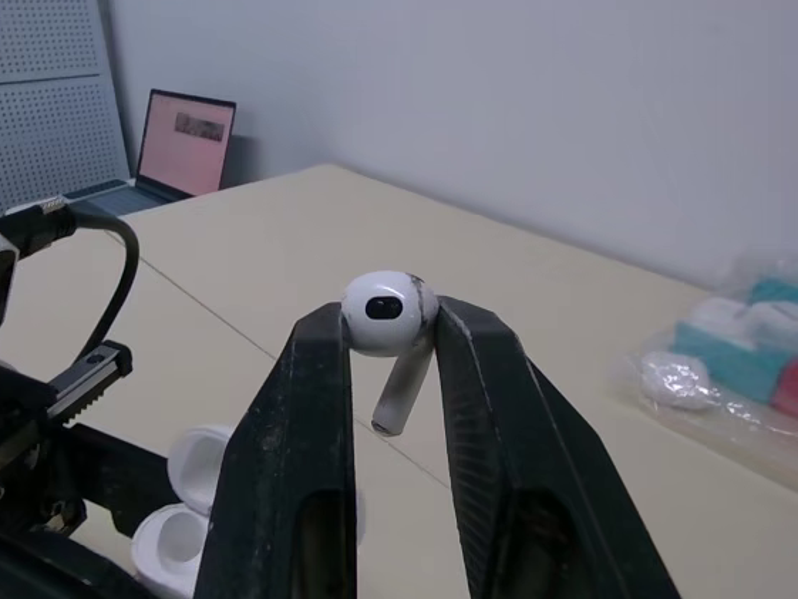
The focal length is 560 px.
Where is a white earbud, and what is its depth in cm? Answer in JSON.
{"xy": [383, 305], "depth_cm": 9.6}
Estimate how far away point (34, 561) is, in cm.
12.5
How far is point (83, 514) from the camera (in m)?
0.181
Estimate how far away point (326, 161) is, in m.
0.954
